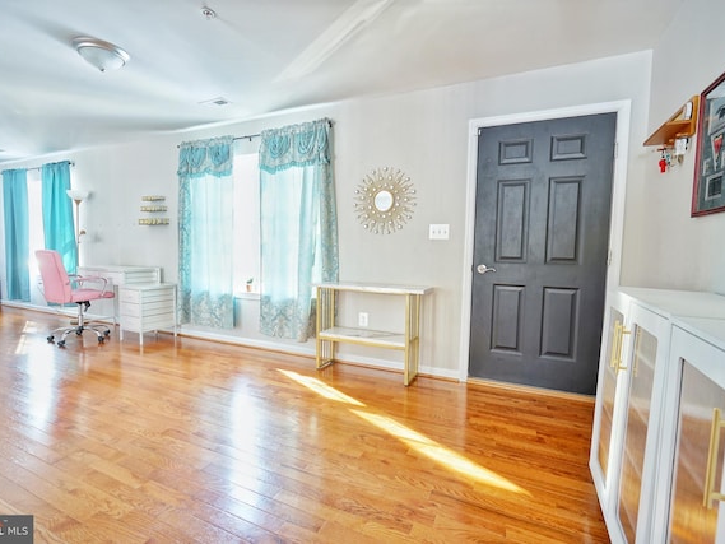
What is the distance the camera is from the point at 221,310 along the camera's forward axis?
3979 mm

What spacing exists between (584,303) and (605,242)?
0.44 meters

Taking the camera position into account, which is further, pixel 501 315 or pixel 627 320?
pixel 501 315

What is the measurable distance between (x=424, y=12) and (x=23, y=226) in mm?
6686

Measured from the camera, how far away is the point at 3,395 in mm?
2509

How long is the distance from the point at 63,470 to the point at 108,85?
9.29ft

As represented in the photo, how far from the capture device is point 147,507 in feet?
4.85

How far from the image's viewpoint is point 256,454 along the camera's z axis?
1895mm

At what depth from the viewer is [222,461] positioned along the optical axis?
1.82 metres

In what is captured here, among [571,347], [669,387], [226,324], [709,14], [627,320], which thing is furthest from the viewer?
[226,324]

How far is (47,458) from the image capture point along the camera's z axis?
1794 millimetres

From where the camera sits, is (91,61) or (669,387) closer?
(669,387)

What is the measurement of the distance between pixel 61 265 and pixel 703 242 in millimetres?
5054

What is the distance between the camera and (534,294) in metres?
2.77

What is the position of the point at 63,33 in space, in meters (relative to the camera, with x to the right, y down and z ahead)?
(-1.80, -1.43, 2.15)

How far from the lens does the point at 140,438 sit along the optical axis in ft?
6.57

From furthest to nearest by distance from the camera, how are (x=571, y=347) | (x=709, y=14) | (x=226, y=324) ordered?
(x=226, y=324)
(x=571, y=347)
(x=709, y=14)

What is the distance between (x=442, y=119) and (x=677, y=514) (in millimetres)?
2743

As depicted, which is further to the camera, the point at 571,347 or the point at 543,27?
the point at 571,347

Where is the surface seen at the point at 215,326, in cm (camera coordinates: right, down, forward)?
(-164, 61, 404)

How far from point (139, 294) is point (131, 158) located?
1937mm

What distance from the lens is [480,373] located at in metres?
2.97

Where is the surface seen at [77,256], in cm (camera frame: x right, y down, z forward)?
(-404, -22, 508)
